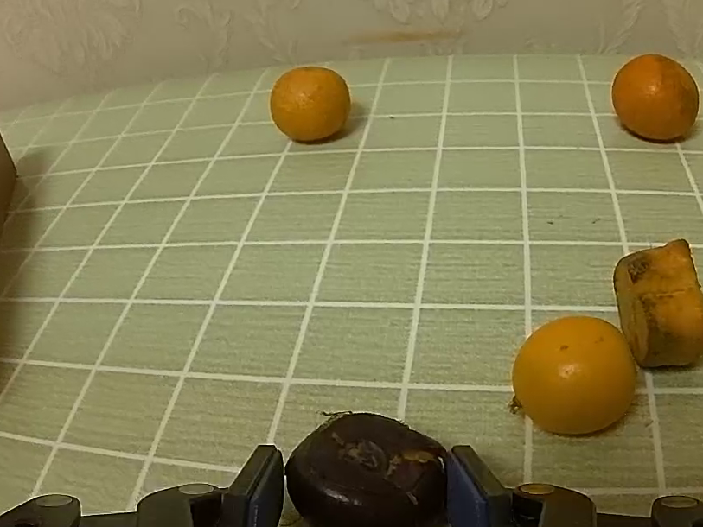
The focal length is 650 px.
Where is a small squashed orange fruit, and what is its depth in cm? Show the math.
Pixel: (308, 98)
Endpoints: (270, 104), (349, 104)
Apparent size = 349 - 270 = 79 px
Real size: about 3.8 cm
Depth = focal length * real size / apparent size = 650 * 3.8 / 79 = 31.3 cm
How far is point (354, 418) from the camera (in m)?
0.14
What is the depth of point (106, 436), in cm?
20.1
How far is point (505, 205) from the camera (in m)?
0.26
